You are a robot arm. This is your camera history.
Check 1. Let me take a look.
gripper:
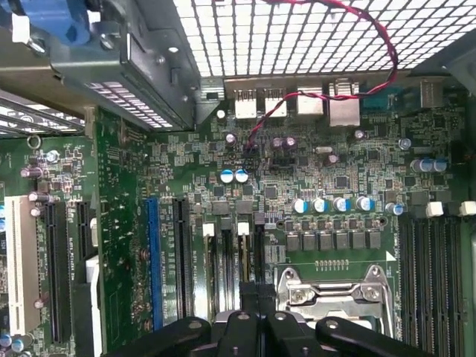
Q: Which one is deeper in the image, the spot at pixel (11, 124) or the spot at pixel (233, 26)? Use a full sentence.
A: Of the spot at pixel (233, 26) and the spot at pixel (11, 124), the more remote from the camera is the spot at pixel (11, 124).
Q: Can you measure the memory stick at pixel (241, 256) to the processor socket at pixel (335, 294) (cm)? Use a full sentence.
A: The distance separating the memory stick at pixel (241, 256) and the processor socket at pixel (335, 294) is roughly 6.4 cm.
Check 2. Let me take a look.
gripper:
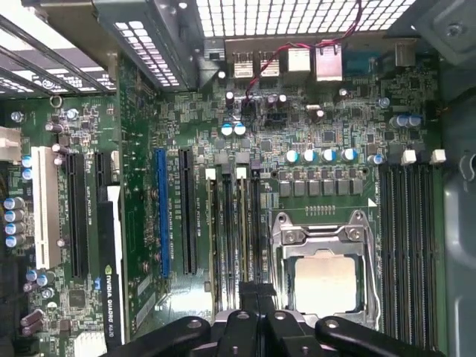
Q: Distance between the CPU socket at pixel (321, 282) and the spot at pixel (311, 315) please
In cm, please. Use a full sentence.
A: A string stretched from the CPU socket at pixel (321, 282) to the spot at pixel (311, 315) would measure 2.5 cm.
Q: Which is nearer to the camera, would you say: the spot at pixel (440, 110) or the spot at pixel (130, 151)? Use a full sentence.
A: Comparing how far the spot at pixel (440, 110) and the spot at pixel (130, 151) are from the camera, the nearer is the spot at pixel (130, 151).
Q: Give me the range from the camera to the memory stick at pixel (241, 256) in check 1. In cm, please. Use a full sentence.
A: The z-distance from the camera to the memory stick at pixel (241, 256) in check 1 is 18.5 cm.
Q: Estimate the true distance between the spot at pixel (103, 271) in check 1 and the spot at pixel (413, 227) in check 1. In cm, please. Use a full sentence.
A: The spot at pixel (413, 227) in check 1 lies at a distance from the spot at pixel (103, 271) in check 1 of about 17.8 cm.
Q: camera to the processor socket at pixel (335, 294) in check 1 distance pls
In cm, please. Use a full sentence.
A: The camera is separated from the processor socket at pixel (335, 294) in check 1 by 18.6 cm.
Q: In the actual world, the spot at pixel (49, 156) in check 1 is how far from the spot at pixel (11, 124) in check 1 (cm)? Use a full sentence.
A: Measured point to point, the spot at pixel (49, 156) in check 1 and the spot at pixel (11, 124) in check 1 are 3.5 cm apart.
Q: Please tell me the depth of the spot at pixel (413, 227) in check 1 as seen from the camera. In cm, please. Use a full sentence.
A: The estimated depth of the spot at pixel (413, 227) in check 1 from the camera is 18.4 cm.
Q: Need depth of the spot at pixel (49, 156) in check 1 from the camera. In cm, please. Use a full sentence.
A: The range from the camera to the spot at pixel (49, 156) in check 1 is 19.0 cm.
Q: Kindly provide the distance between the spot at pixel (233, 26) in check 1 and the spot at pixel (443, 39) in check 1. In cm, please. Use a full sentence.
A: The real-world distance between the spot at pixel (233, 26) in check 1 and the spot at pixel (443, 39) in check 1 is approximately 8.8 cm.
